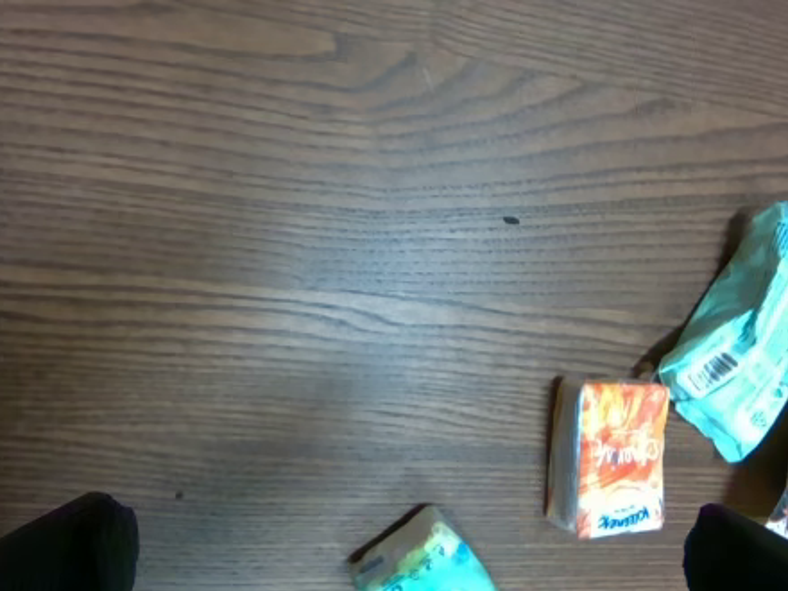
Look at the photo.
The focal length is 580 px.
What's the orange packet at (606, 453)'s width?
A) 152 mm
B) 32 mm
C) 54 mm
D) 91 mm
C

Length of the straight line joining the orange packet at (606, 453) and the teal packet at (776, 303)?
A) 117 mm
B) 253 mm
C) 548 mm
A

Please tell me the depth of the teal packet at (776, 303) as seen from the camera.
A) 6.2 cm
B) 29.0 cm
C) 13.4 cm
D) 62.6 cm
B

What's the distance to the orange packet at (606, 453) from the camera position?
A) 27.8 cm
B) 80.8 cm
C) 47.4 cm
A

